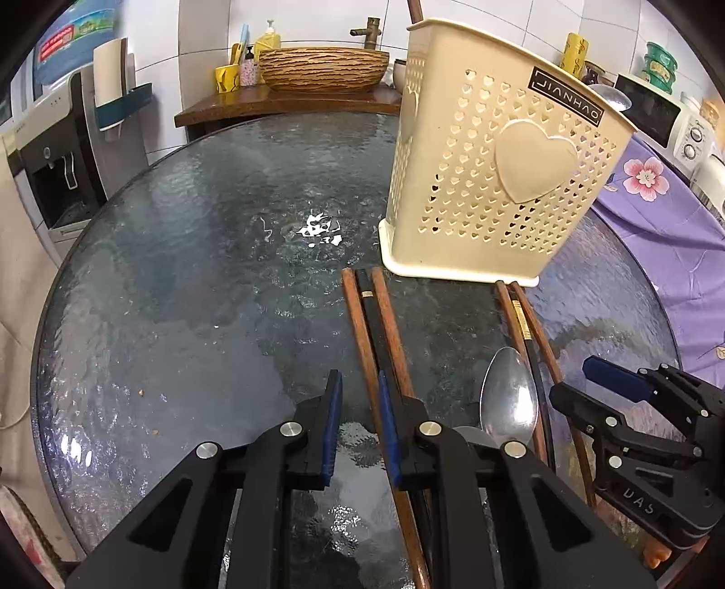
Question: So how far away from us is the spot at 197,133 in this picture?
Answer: around 59.9 cm

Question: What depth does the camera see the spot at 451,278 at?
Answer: around 18.5 cm

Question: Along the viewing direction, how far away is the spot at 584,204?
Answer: around 12.9 cm

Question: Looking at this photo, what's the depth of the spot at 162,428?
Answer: around 10.5 cm

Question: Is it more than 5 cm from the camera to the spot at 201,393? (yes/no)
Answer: yes

